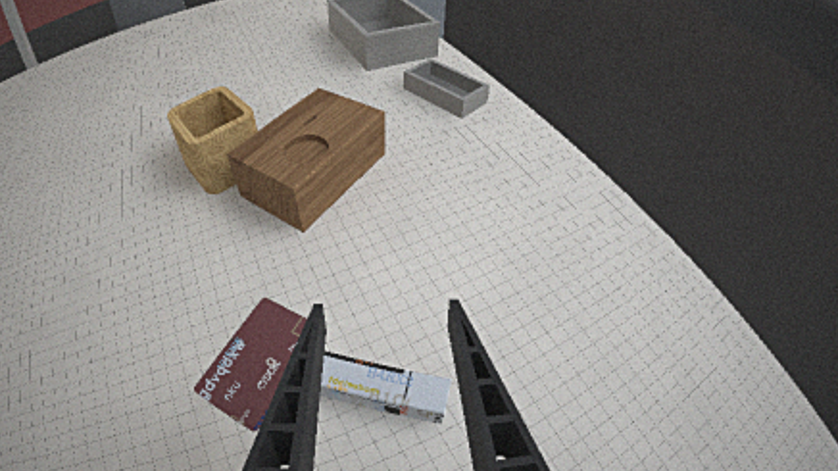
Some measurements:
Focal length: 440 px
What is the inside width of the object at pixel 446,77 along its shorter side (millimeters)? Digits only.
37
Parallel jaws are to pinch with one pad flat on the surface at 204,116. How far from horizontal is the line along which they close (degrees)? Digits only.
0
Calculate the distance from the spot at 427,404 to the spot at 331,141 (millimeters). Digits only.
214
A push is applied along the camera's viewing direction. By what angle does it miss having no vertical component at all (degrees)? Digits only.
50
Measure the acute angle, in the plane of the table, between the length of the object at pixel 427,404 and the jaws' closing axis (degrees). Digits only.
16
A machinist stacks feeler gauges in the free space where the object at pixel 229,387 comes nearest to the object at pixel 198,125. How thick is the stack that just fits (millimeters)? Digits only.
125
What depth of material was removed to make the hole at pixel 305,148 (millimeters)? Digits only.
7
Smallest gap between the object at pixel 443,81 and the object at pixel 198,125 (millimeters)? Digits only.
183
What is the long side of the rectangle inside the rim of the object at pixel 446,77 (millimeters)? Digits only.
76
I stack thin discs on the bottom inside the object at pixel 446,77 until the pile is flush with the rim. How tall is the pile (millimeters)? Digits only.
18
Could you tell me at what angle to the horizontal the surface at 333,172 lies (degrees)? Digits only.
89
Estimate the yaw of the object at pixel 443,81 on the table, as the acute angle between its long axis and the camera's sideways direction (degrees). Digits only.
42
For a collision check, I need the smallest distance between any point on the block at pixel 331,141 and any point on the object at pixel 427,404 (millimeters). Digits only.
112
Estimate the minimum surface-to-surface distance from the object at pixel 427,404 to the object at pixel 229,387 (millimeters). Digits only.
8
